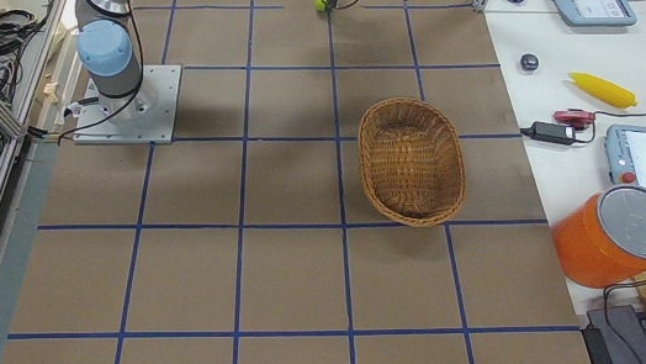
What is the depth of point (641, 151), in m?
1.206
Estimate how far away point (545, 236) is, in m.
1.045
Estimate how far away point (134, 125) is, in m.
1.186
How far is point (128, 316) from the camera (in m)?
0.964
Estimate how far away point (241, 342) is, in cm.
93.6
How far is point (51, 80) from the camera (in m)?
2.308
